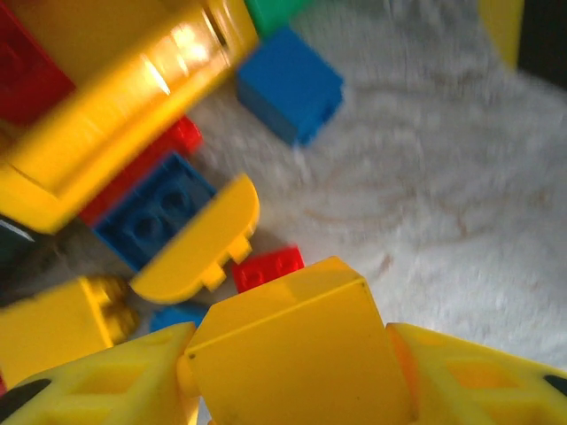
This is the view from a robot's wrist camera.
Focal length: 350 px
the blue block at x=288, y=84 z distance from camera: 5.9 inches.
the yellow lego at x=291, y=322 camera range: 2.8 inches.
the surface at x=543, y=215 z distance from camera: 7.6 inches.
